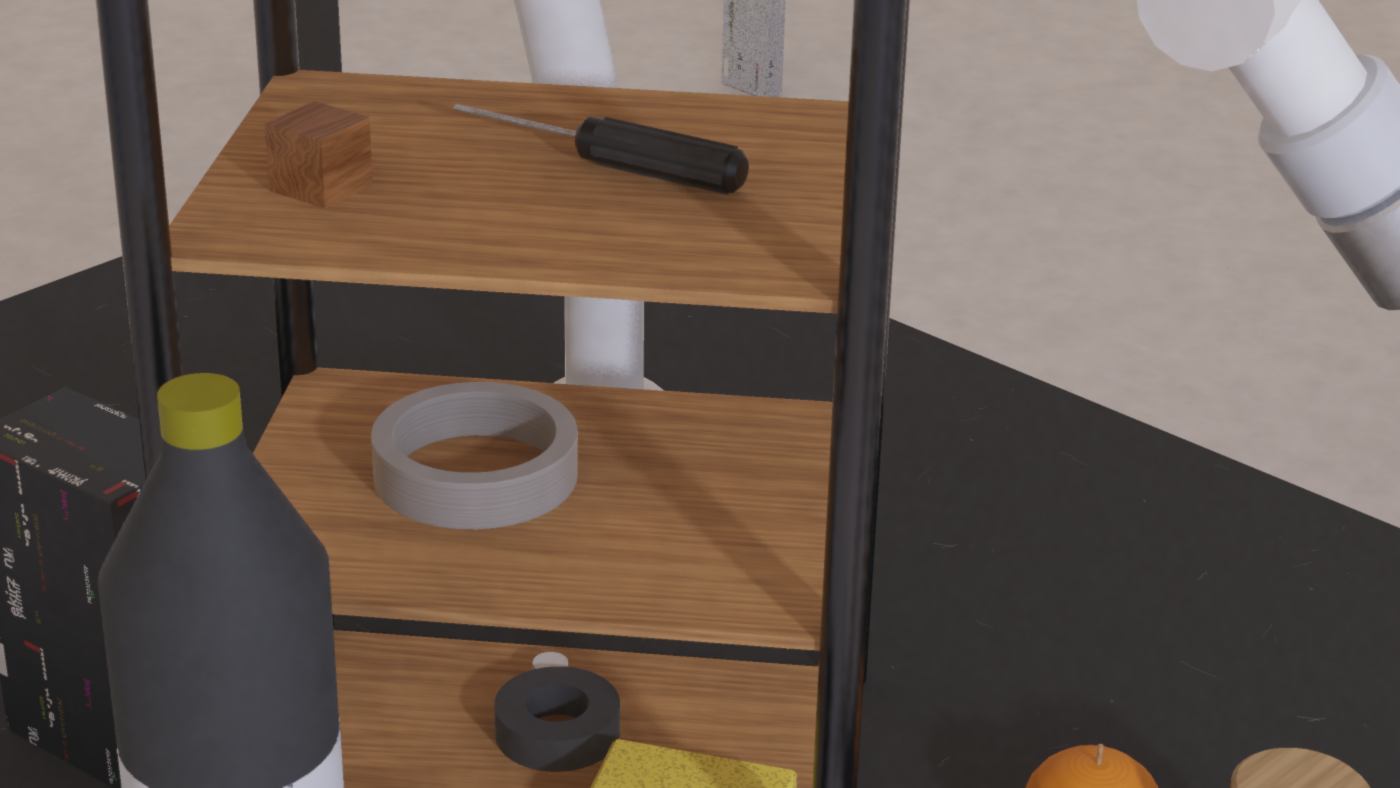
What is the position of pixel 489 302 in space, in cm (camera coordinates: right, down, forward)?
(-14.4, -6.3, 167.0)

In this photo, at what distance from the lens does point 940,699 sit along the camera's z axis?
1277 mm

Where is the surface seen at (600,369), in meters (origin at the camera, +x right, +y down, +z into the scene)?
(-0.059, -0.015, 1.446)

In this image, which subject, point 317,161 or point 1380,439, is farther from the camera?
point 1380,439

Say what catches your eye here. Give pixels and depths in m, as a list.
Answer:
- screwdriver [648, 151]: 1.043 m
- block [319, 154]: 1.009 m

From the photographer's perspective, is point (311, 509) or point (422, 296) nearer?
point (311, 509)

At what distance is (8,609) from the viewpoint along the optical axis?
46.90 inches

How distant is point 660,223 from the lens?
1013 mm

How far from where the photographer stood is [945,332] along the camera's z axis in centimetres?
370.3

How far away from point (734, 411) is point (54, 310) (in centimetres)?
63.7

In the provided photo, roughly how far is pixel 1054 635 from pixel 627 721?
24.8cm

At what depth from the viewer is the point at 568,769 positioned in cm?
120.8

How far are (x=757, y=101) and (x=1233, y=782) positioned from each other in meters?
0.38

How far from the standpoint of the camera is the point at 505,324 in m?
1.64

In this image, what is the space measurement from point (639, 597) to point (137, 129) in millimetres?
293

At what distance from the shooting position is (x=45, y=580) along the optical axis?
45.71 inches

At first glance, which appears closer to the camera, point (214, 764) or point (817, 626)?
point (214, 764)

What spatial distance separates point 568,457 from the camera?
1.12 meters
